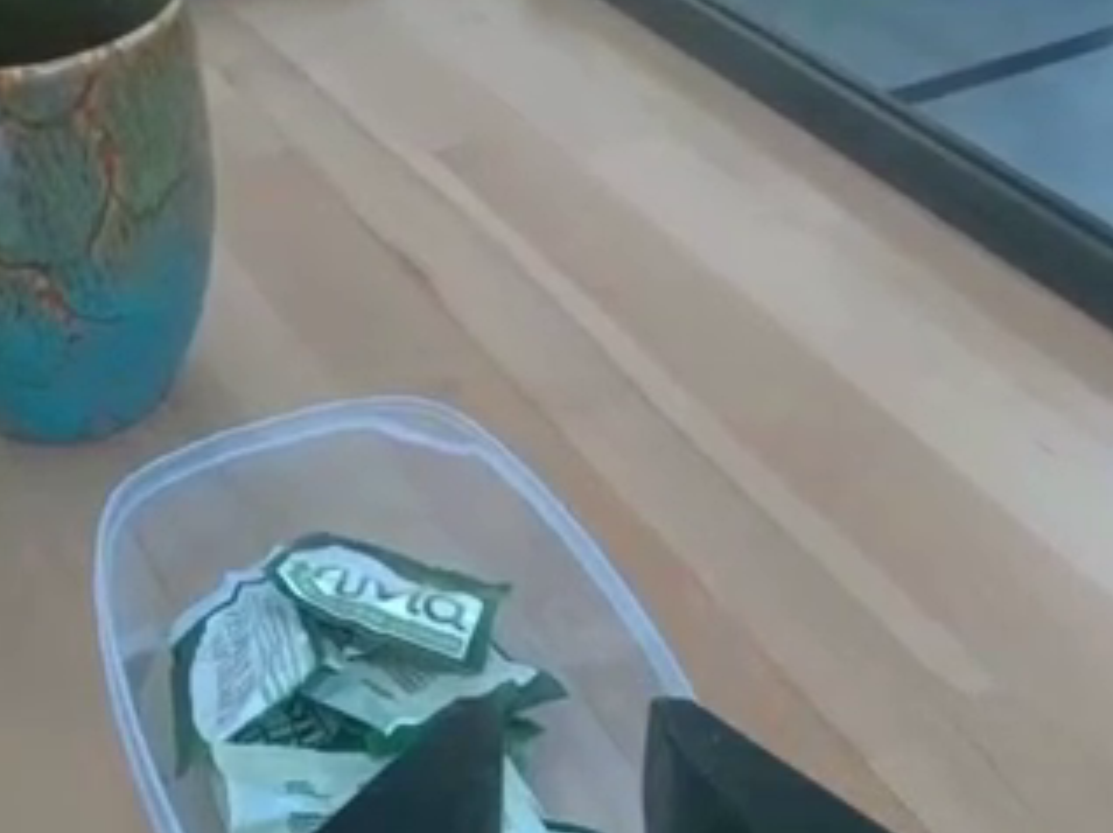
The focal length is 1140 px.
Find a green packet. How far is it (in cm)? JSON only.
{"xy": [411, 610], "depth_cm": 25.7}
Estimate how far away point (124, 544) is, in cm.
24.0
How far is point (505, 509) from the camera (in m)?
0.271
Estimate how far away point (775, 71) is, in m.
0.482
